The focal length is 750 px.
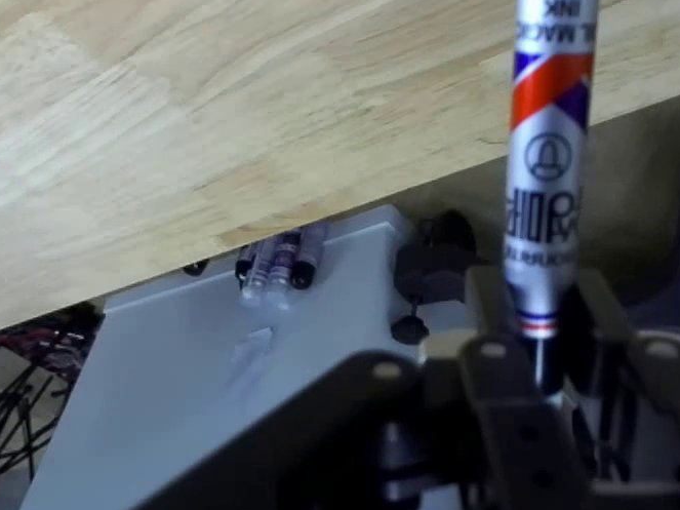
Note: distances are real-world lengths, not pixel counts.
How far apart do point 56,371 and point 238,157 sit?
2398 millimetres

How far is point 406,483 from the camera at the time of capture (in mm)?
123

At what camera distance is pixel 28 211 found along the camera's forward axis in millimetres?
622

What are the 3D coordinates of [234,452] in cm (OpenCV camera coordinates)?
(-1.4, 2.6, 10.3)

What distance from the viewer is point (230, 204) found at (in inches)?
21.93

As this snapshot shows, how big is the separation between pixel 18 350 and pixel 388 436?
108.55 inches

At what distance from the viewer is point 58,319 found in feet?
8.09

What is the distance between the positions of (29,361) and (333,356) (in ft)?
5.10

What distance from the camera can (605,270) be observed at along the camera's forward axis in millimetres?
1692

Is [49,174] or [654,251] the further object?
[654,251]

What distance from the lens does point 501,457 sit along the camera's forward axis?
0.09 meters

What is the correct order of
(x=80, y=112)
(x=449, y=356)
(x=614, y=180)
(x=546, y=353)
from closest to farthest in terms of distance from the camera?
(x=449, y=356), (x=546, y=353), (x=80, y=112), (x=614, y=180)

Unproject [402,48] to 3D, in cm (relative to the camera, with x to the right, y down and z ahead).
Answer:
(3.4, -11.2, 40.3)

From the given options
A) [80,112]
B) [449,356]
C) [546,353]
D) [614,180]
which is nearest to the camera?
[449,356]

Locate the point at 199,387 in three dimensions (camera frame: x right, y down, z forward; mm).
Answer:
(-319, 303, 1774)

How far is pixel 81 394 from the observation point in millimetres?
2119

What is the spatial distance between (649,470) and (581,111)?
66mm

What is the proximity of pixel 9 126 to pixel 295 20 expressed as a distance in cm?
24.1

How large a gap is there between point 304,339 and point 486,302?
1483mm

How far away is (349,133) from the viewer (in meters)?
0.47

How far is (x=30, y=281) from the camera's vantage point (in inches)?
28.51

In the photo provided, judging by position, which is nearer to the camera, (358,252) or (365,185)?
(365,185)

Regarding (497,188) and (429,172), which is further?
(497,188)
